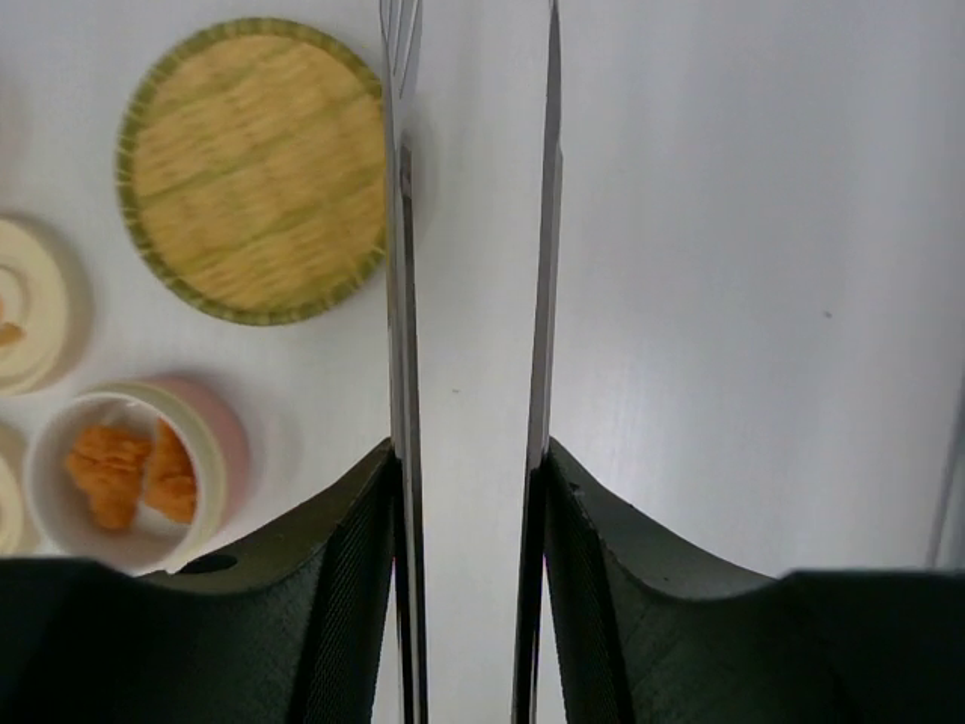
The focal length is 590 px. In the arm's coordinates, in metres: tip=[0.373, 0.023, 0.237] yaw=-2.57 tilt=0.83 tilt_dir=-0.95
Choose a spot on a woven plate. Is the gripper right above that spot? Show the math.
Woven plate: at (252, 142)
Spot straight below the gripper: (493, 383)
Offset right in the image: about -0.148 m
Offset up in the image: about 0.147 m
Image right, in the arm's axes = (cos(yaw), sin(yaw)) = (cos(-2.57), sin(-2.57)) = (-0.841, -0.541)
Image up, in the arm's axes = (-sin(yaw), cos(yaw)) = (0.541, -0.841)
Move = offset right * image right + offset up * image up = -0.148 * (-0.841, -0.541) + 0.147 * (0.541, -0.841) = (0.204, -0.044) m
New position = tip + move = (0.373, 0.023) + (0.204, -0.044) = (0.577, -0.021) m
Length of the move = sqrt(0.204^2 + (-0.044)^2) = 0.209 m
Lined up (within 0.02 m)? 0.209 >= 0.02, so no
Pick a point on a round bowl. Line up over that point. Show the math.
Round bowl: at (156, 543)
Spot straight below the gripper: (493, 383)
Offset right in the image: about -0.209 m
Offset up in the image: about -0.101 m
Image right, in the arm's axes = (cos(yaw), sin(yaw)) = (cos(-2.57), sin(-2.57)) = (-0.841, -0.541)
Image up, in the arm's axes = (-sin(yaw), cos(yaw)) = (0.541, -0.841)
Move = offset right * image right + offset up * image up = -0.209 * (-0.841, -0.541) + (-0.101) * (0.541, -0.841) = (0.121, 0.198) m
New position = tip + move = (0.373, 0.023) + (0.121, 0.198) = (0.494, 0.221) m
Length of the move = sqrt(0.121^2 + 0.198^2) = 0.232 m
Already lined up (within 0.02 m)? 0.232 >= 0.02, so no
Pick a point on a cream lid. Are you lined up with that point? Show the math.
Cream lid: at (35, 305)
Spot straight below the gripper: (493, 383)
Offset right in the image: about -0.292 m
Offset up in the image: about 0.047 m
Image right, in the arm's axes = (cos(yaw), sin(yaw)) = (cos(-2.57), sin(-2.57)) = (-0.841, -0.541)
Image up, in the arm's axes = (-sin(yaw), cos(yaw)) = (0.541, -0.841)
Move = offset right * image right + offset up * image up = -0.292 * (-0.841, -0.541) + 0.047 * (0.541, -0.841) = (0.271, 0.118) m
New position = tip + move = (0.373, 0.023) + (0.271, 0.118) = (0.644, 0.141) m
Length of the move = sqrt(0.271^2 + 0.118^2) = 0.296 m
Lined up (within 0.02 m)? 0.296 >= 0.02, so no
